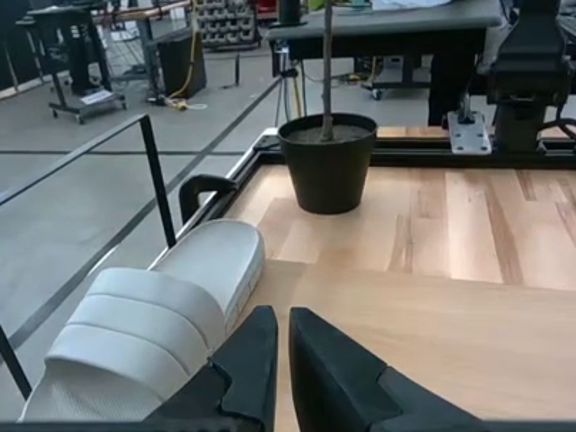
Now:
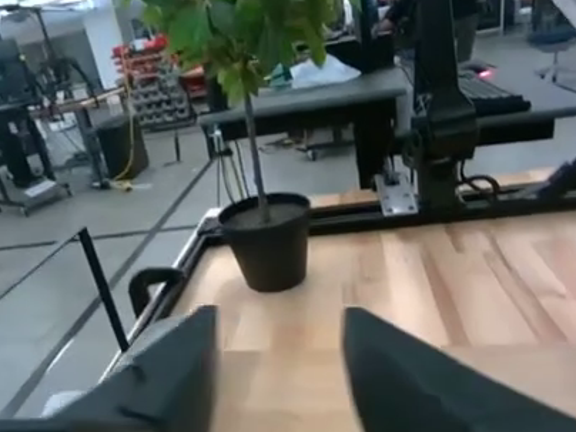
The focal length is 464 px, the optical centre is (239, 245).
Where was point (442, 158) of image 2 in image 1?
[529, 97]
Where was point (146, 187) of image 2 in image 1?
[201, 108]
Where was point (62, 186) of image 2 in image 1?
[117, 97]
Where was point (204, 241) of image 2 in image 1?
[259, 158]
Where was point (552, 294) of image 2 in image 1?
out of view
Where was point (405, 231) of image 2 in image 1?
[473, 173]
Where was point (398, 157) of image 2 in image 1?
[477, 96]
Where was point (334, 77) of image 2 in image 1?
[420, 1]
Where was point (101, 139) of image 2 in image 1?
[161, 53]
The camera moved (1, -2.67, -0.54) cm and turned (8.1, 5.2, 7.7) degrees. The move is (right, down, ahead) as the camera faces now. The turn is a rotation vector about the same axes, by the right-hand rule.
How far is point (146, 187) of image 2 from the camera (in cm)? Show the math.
Same point in image 1: (201, 108)
Lens distortion: small
Without the rotation = (201, 108) rotated by (-8.1, -5.2, -7.7) degrees = (147, 184)
Parallax in y = 184 - 187 = -3 px, too small to triangulate
Depth by eye: about 417.1 cm
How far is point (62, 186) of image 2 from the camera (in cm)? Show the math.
Same point in image 1: (117, 97)
Lens distortion: small
Without the rotation = (117, 97) rotated by (-8.1, -5.2, -7.7) degrees = (61, 183)
Parallax in y = 183 - 186 = -3 px, too small to triangulate
Depth by eye: about 436.7 cm
